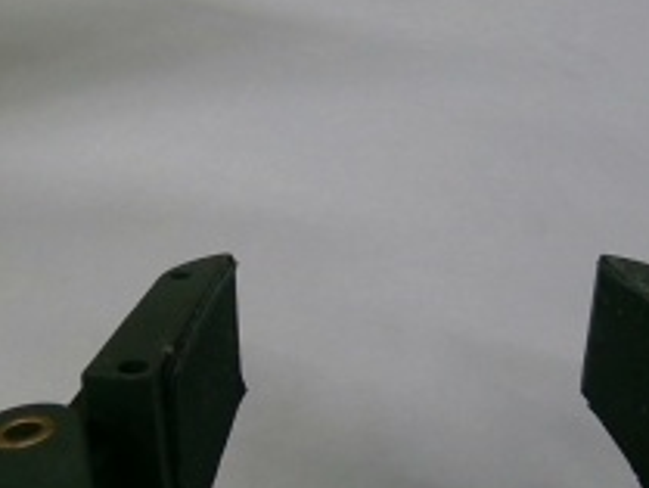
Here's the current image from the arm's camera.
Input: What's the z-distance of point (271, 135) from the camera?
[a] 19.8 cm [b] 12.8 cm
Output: [a] 19.8 cm
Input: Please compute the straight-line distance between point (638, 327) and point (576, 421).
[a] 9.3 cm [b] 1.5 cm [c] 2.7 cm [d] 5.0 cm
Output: [d] 5.0 cm
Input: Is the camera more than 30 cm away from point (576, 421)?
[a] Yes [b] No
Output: [b] No
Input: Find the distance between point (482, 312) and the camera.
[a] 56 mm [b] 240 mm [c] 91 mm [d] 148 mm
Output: [d] 148 mm
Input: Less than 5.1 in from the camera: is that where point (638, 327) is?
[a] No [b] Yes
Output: [b] Yes
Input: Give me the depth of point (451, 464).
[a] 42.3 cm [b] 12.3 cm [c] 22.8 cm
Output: [b] 12.3 cm
